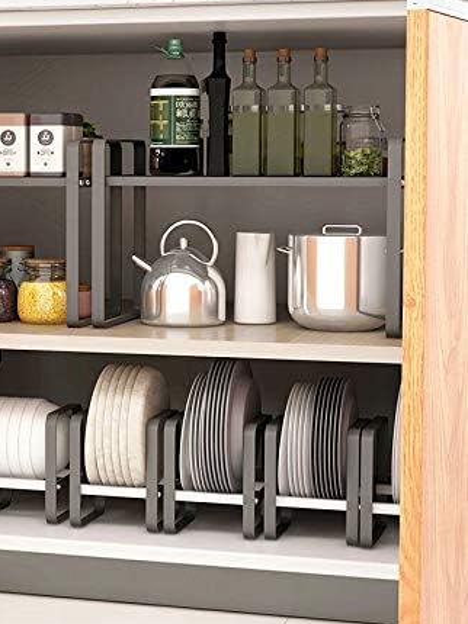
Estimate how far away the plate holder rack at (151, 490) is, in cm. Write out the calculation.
Edge pixels: (157, 414), (157, 532)
True size: about 19.3 cm
Apparent size = 532 - 414 = 118 px
Focal length: about 1580 px
Depth = focal length * true size / apparent size = 1580 * 19.3 / 118 = 258.4 cm
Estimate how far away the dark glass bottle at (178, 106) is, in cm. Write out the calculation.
Edge pixels: (175, 38), (174, 175)
True size: about 22.6 cm
Apparent size = sqrt((175 - 174)^2 + (175 - 38)^2) = 137 px
Depth = focal length * true size / apparent size = 1580 * 22.6 / 137 = 260.6 cm
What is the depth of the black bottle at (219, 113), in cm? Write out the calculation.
Edge pixels: (217, 31), (217, 176)
True size: about 23.9 cm
Apparent size = 176 - 31 = 145 px
Depth = focal length * true size / apparent size = 1580 * 23.9 / 145 = 260.4 cm
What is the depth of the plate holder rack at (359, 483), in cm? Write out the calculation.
Edge pixels: (263, 506), (398, 506)
True size: about 21.2 cm
Apparent size = 398 - 263 = 135 px
Depth = focal length * true size / apparent size = 1580 * 21.2 / 135 = 248.1 cm
